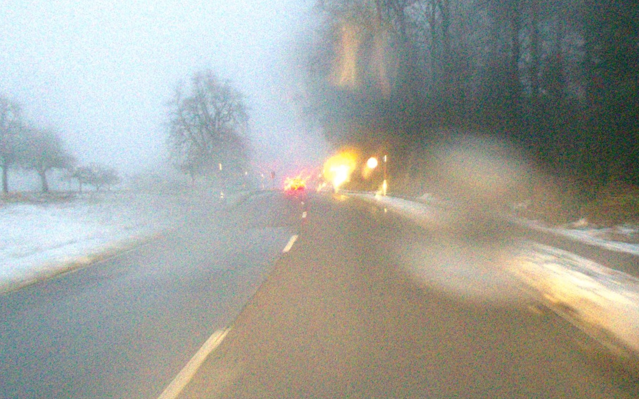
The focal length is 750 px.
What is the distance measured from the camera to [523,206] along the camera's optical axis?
3016cm

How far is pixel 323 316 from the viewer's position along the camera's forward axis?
27.3ft

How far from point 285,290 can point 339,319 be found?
226 centimetres

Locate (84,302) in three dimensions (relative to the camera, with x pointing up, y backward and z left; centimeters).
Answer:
(-127, -999, 301)

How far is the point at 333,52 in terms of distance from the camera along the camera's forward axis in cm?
5153

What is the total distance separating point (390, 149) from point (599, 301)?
39.7 m

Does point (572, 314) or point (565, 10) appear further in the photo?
point (565, 10)

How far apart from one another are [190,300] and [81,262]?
17.7 ft

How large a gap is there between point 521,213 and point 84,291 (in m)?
18.6

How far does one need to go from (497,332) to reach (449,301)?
5.39ft

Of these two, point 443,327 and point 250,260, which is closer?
point 443,327

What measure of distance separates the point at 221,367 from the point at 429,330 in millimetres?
2149

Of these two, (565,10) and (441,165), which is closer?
(565,10)

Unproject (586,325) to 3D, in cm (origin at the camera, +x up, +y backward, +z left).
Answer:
(-124, -760, -273)

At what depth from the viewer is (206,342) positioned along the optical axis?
6.90 m

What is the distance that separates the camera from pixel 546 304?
28.9 ft

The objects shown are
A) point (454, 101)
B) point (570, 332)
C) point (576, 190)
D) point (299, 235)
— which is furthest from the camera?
point (454, 101)

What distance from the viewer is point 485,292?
9684mm

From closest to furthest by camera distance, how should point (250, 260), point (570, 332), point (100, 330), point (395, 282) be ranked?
point (570, 332), point (100, 330), point (395, 282), point (250, 260)

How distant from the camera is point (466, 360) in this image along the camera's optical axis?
6228 millimetres

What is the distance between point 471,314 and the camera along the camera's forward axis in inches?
322

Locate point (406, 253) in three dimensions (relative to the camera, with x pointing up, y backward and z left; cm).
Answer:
(-100, -1455, -169)

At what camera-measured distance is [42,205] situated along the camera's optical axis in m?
35.1
